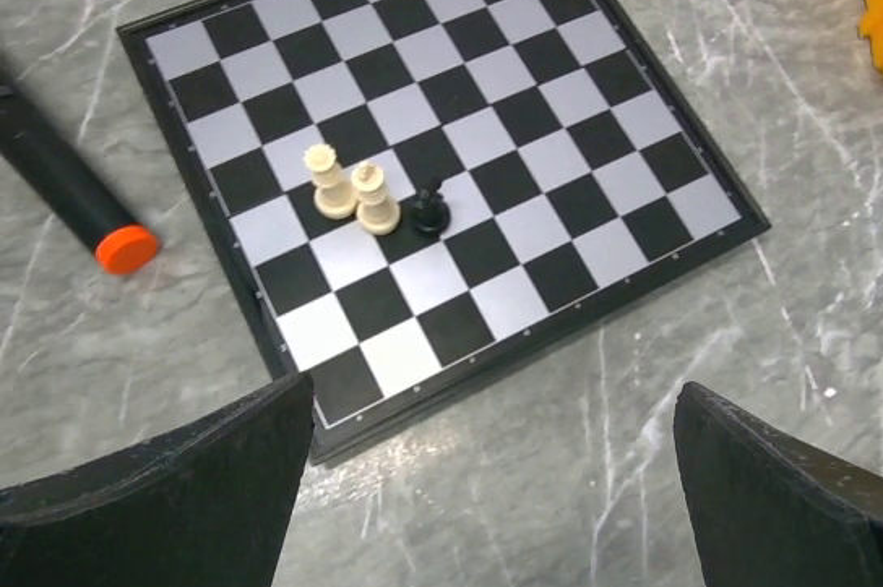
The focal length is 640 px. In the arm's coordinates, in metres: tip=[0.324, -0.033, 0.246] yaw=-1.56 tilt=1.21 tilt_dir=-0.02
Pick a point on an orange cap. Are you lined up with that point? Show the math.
Orange cap: at (127, 250)
Where the gripper would land if lowered straight down: (480, 475)
Gap right in the picture ≈ -0.211 m
Gap up in the picture ≈ 0.121 m
Picture right, in the arm's axes = (cos(yaw), sin(yaw)) = (cos(-1.56), sin(-1.56)) = (0.011, -1.000)
Picture up, in the arm's axes = (-sin(yaw), cos(yaw)) = (1.000, 0.011)
Move = gap right * picture right + gap up * picture up = -0.211 * (0.011, -1.000) + 0.121 * (1.000, 0.011) = (0.119, 0.212) m
Goal = tip + move = (0.324, -0.033) + (0.119, 0.212) = (0.443, 0.179) m
Distance to move = sqrt(0.119^2 + 0.212^2) = 0.243 m
Lined up (within 0.02 m)? 0.243 >= 0.02, so no
